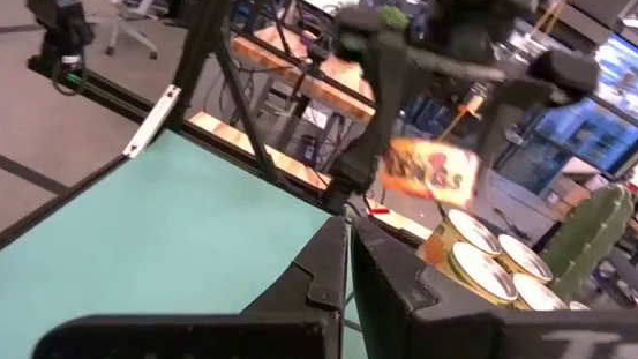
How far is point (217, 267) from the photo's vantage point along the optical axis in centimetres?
52.5

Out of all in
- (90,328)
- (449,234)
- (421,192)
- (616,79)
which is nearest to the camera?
(90,328)

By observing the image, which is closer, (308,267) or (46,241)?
(308,267)

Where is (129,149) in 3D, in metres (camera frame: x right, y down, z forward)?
(-0.322, -0.051, 0.636)

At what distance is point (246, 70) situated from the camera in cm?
175.0

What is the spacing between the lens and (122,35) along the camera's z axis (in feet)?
10.665

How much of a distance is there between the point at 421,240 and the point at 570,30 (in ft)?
15.123

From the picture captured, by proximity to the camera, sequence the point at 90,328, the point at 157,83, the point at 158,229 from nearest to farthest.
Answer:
1. the point at 90,328
2. the point at 158,229
3. the point at 157,83

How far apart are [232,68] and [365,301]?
25.92 inches

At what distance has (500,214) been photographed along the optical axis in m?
4.047

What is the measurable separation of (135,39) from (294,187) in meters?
3.239

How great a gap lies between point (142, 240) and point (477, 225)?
16.63 inches

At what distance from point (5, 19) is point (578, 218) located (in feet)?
11.310

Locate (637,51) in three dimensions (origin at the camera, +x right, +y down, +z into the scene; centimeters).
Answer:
(359.6, -144.4, 416.0)

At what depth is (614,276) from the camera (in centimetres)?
324.8

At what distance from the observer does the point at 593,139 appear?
179.66 inches

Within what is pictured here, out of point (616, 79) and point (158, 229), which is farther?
point (616, 79)

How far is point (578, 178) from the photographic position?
472.3cm

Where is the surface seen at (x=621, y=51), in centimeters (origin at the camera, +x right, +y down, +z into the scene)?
(345.7, -146.3, 421.3)

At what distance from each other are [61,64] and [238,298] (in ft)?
1.924

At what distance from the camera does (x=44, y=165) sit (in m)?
1.688

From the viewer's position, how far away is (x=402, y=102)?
0.267 m
